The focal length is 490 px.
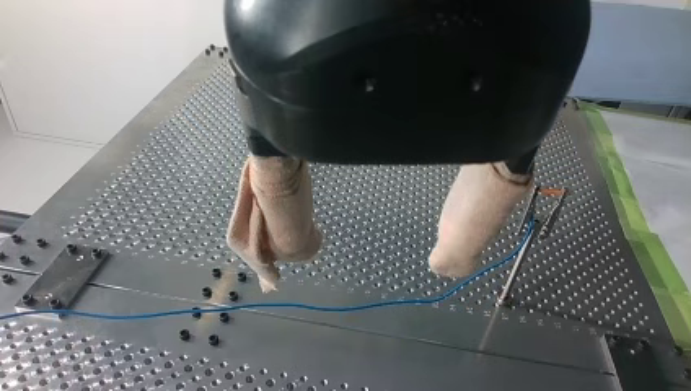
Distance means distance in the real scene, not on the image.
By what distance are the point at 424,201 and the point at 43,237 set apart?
498mm

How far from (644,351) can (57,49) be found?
6.189 ft

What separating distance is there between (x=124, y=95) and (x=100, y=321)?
4.827 ft

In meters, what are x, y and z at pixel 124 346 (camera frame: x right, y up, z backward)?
(-0.224, -0.134, -0.491)

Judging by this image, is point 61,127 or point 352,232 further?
point 61,127

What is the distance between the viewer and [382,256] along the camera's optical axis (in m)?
0.628

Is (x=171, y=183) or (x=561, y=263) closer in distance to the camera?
(x=561, y=263)

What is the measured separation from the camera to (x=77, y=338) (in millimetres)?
493

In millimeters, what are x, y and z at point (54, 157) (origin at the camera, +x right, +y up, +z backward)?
(-1115, 202, -1869)

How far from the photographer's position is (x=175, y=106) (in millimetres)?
880

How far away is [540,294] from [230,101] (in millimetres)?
628

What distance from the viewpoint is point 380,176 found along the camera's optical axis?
77.1cm

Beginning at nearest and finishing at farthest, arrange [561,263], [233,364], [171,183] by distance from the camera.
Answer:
[233,364] < [561,263] < [171,183]

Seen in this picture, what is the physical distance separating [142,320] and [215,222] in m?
0.169

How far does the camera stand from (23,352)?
47.4 centimetres

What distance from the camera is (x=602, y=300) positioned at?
0.604 meters

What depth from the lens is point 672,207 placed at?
0.787 metres

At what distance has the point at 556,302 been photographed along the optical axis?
595mm

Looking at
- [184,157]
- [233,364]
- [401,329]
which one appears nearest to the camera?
[233,364]

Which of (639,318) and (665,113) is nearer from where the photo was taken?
(639,318)

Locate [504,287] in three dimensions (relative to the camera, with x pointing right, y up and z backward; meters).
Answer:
(0.178, -0.089, -0.575)

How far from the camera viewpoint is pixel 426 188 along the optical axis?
29.86 inches

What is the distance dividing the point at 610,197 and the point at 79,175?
31.32 inches
